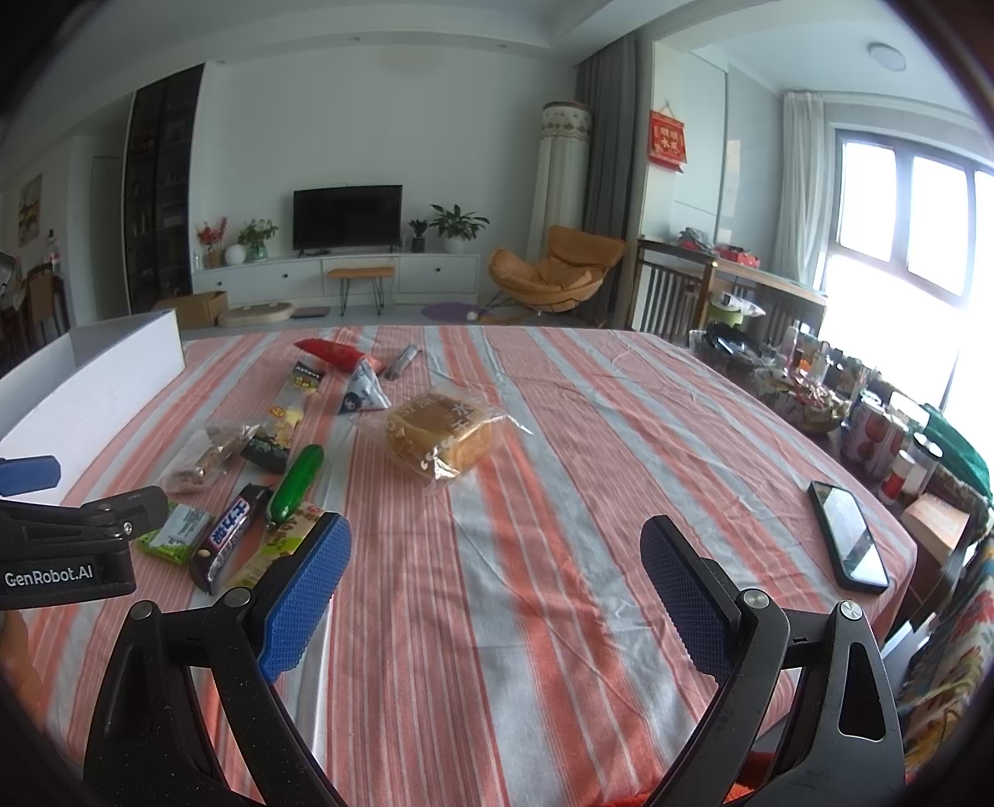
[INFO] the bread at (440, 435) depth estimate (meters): 0.286
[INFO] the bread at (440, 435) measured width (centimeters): 8.7
